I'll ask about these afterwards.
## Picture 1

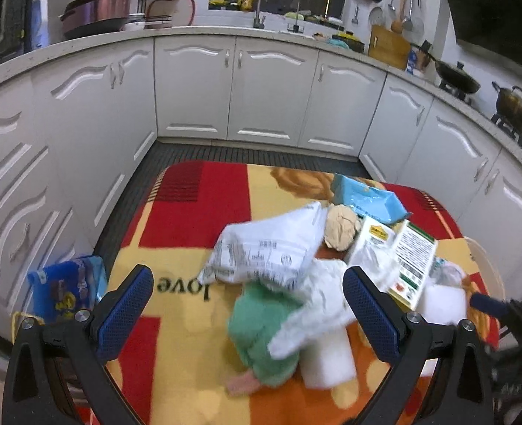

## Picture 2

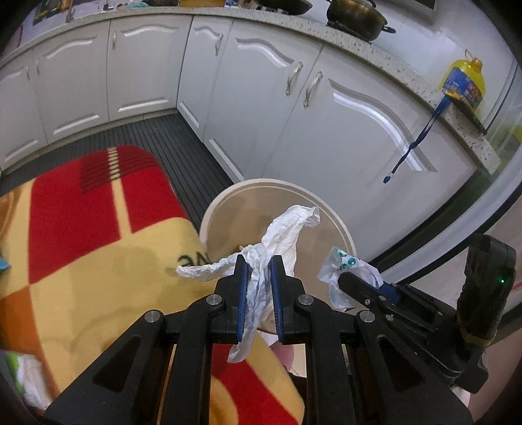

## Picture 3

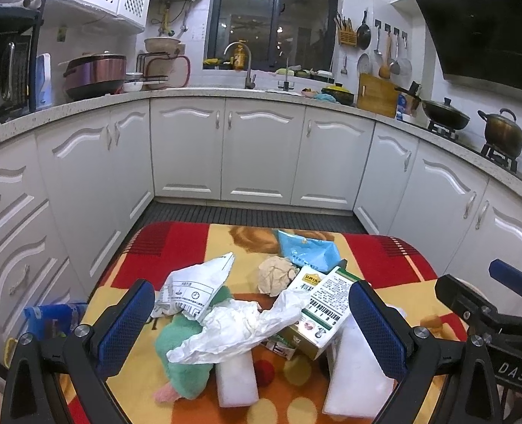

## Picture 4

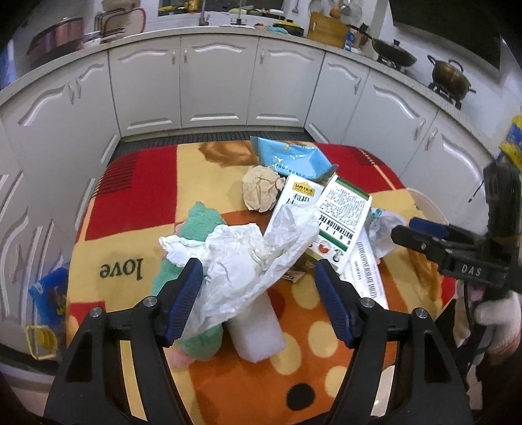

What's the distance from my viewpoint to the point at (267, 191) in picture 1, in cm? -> 33.3 cm.
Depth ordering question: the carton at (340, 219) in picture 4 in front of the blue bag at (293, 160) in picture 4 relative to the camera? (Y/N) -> Y.
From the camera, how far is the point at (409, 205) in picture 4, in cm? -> 31.6 cm.
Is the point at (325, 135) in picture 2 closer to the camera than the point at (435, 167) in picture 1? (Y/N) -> Y.
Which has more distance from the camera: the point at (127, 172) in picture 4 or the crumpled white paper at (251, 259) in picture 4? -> The point at (127, 172) in picture 4.
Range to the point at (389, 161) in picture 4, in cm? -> 77.8 cm.
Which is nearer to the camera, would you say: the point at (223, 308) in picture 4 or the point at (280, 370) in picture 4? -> The point at (223, 308) in picture 4.
